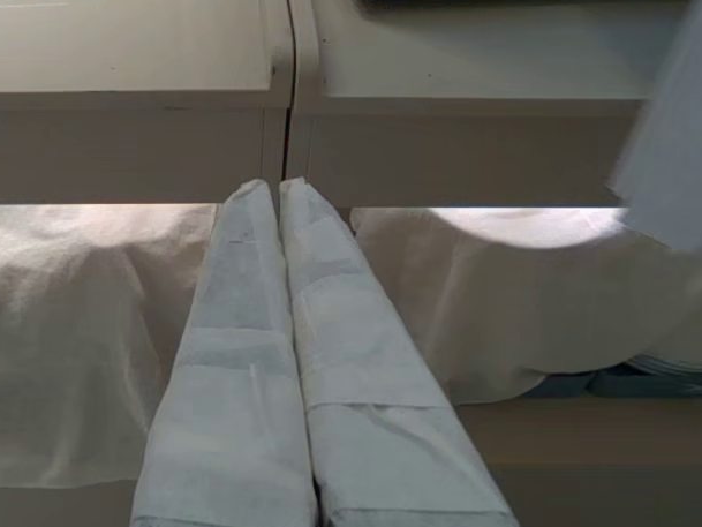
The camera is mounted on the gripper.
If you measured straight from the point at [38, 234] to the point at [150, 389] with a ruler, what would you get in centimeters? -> 20.4
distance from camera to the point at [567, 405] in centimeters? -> 95.3
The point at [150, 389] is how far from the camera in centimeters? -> 77.9
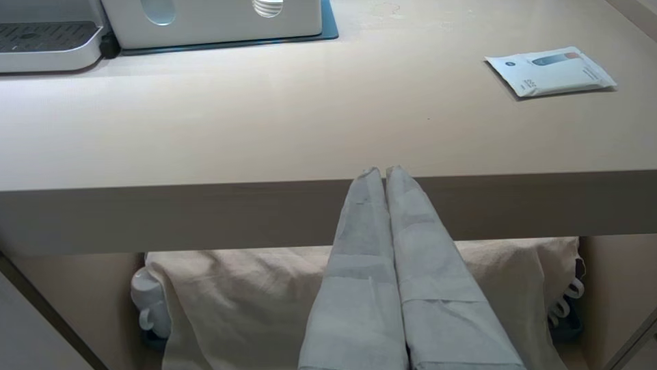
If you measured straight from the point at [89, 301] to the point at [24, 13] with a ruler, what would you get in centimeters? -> 41.1
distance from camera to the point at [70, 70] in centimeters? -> 59.0
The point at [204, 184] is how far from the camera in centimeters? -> 41.4
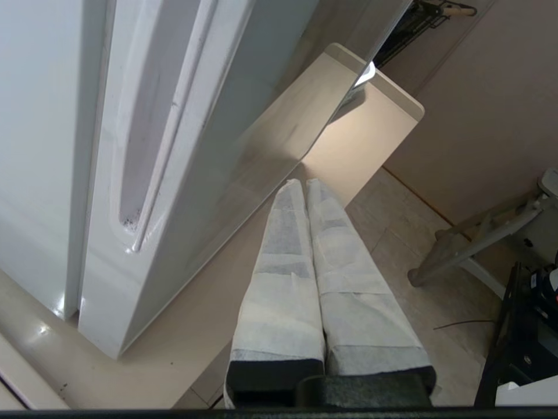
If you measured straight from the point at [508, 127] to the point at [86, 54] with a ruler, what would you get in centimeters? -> 191.4
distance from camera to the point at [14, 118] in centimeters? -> 16.7
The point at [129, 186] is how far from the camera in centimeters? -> 15.3
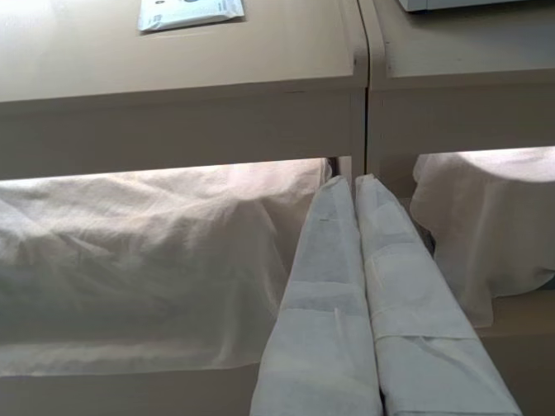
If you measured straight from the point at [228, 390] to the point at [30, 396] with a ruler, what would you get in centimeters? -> 35.3
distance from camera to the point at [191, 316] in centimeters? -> 88.2
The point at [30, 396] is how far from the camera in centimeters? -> 96.9
